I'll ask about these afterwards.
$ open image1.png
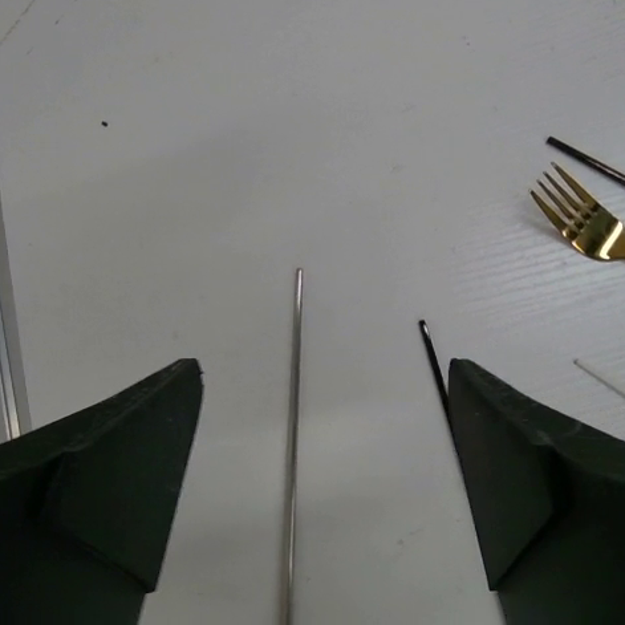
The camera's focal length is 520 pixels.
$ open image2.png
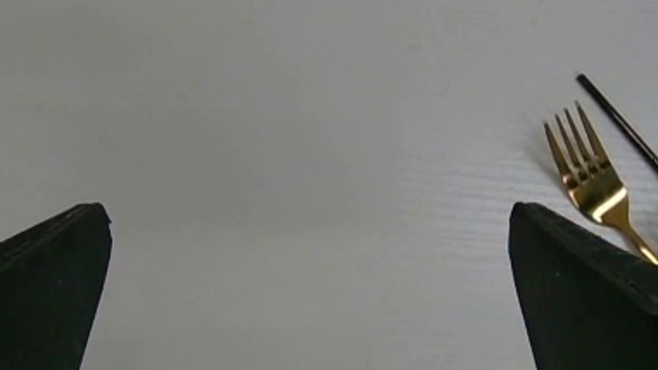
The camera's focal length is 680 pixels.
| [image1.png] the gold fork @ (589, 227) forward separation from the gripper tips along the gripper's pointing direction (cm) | 11.1 |
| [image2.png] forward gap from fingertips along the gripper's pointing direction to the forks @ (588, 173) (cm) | 9.8 |
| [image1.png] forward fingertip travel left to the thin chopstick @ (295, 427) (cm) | 4.5 |
